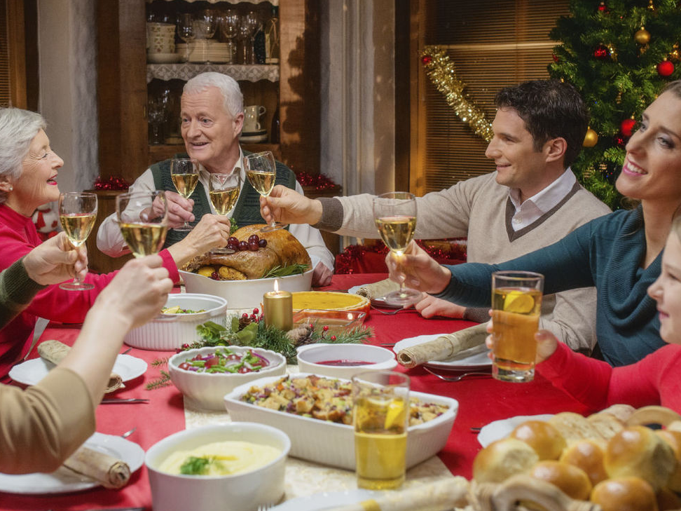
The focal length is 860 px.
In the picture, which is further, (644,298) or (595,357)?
(595,357)

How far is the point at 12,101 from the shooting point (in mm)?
5343

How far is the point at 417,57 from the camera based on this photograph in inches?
209

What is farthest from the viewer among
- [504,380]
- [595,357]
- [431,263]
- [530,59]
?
[530,59]

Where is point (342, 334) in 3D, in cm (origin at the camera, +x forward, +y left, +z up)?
(212, 0, -19)

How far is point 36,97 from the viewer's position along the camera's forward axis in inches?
213

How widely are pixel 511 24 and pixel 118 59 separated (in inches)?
91.2

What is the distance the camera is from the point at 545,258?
2.33 m

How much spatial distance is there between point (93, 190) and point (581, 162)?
9.02ft

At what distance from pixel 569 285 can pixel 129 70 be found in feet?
11.5

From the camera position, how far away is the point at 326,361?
6.02 ft

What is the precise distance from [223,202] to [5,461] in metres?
1.42

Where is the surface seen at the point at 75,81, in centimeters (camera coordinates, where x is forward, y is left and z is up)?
(513, 161, 106)

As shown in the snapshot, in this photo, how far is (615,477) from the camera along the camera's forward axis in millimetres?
1048

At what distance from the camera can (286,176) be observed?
12.8 ft

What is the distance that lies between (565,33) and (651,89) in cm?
49

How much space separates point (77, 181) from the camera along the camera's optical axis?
5.11 metres

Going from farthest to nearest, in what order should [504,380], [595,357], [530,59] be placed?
[530,59]
[595,357]
[504,380]

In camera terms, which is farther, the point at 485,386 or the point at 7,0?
the point at 7,0

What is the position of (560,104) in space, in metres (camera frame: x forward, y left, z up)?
(2.92, -0.71, 0.50)

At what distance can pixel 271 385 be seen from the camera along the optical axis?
5.04ft

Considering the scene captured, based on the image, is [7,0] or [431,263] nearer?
[431,263]

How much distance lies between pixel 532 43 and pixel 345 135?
1.20 metres
